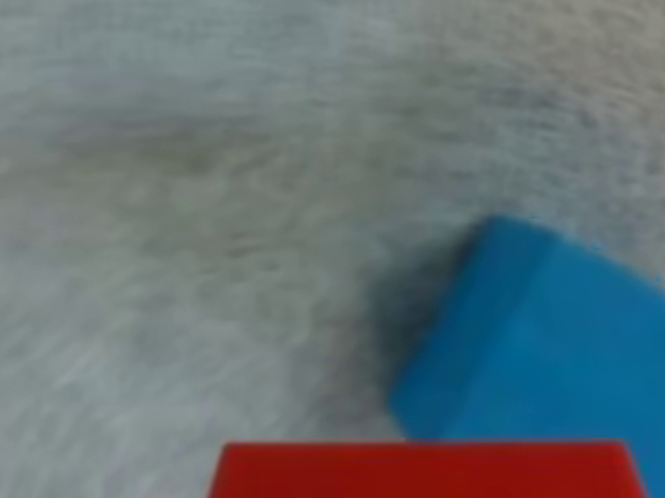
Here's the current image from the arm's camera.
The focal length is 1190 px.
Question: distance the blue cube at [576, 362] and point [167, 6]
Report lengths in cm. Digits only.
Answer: 9.0

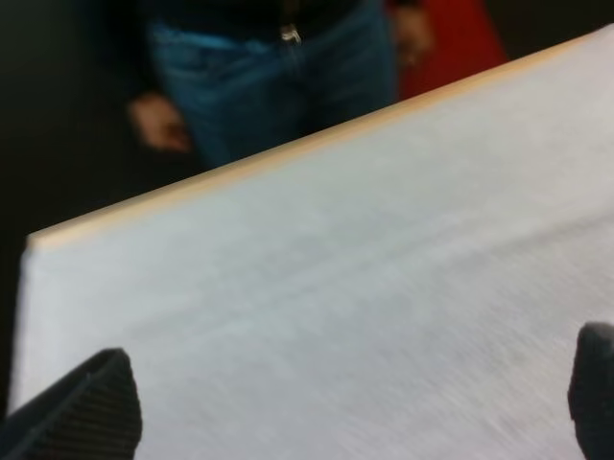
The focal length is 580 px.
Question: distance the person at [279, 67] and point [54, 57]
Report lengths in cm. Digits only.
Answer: 53.2

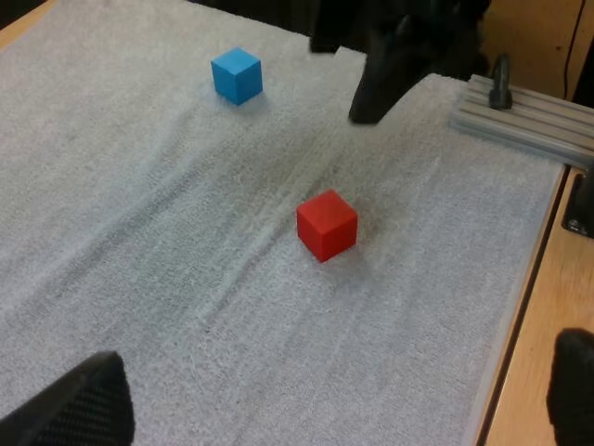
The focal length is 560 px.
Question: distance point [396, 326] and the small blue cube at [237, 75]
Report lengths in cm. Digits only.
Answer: 34.7

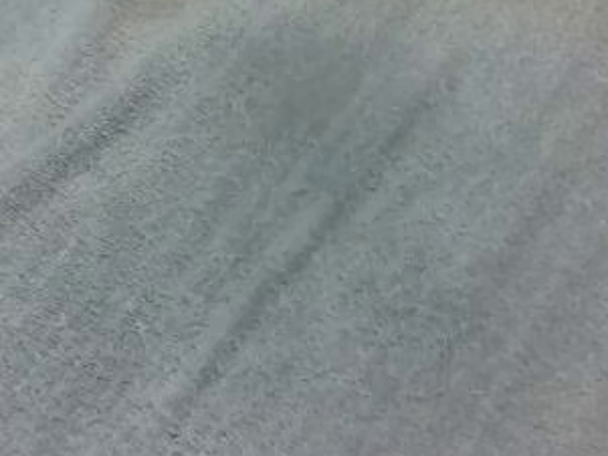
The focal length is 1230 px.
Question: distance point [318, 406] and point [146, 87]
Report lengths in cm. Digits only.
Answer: 20.3

